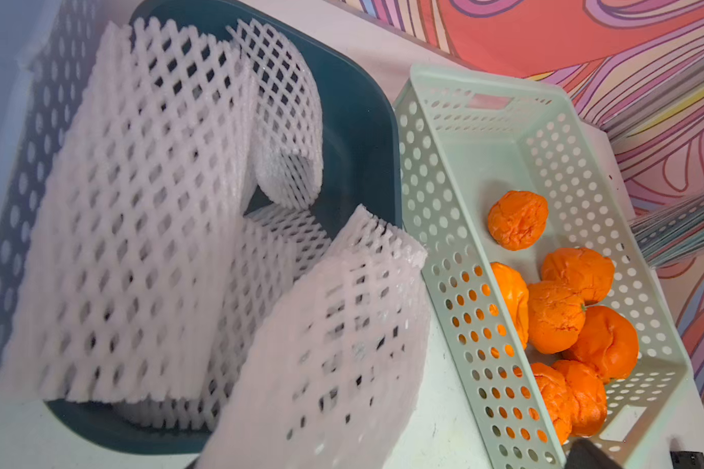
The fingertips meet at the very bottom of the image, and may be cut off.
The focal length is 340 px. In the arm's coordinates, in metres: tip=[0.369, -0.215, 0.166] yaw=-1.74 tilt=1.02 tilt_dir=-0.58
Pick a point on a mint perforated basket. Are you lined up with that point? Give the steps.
Mint perforated basket: at (442, 282)
Where the gripper would land, going straight down: (265, 444)
Gap right in the image ≈ 0.119 m
Gap up in the image ≈ 0.115 m
Image right, in the arm's axes = (cos(yaw), sin(yaw)) = (cos(-1.74), sin(-1.74)) = (-0.168, -0.986)
Image up, in the arm's axes = (-sin(yaw), cos(yaw)) = (0.986, -0.168)
Move = gap right × image right + gap up × image up = 0.119 × (-0.168, -0.986) + 0.115 × (0.986, -0.168) = (0.093, -0.137) m
Target = tip + move = (0.369, -0.215) + (0.093, -0.137) = (0.462, -0.352) m
Distance to move = √(0.093² + (-0.137)²) = 0.166 m
Lined up (within 0.02 m)? 0.166 ≥ 0.02, so no
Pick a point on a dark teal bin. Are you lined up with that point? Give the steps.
Dark teal bin: at (358, 124)
Where the gripper would land, going straight down: (265, 444)
Gap right in the image ≈ 0.030 m
Gap up in the image ≈ 0.225 m
Image right, in the arm's axes = (cos(yaw), sin(yaw)) = (cos(-1.74), sin(-1.74)) = (-0.168, -0.986)
Image up, in the arm's axes = (-sin(yaw), cos(yaw)) = (0.986, -0.168)
Move = gap right × image right + gap up × image up = 0.030 × (-0.168, -0.986) + 0.225 × (0.986, -0.168) = (0.217, -0.067) m
Target = tip + move = (0.369, -0.215) + (0.217, -0.067) = (0.586, -0.282) m
Distance to move = √(0.217² + (-0.067)²) = 0.227 m
Lined up (within 0.02 m)? 0.227 ≥ 0.02, so no
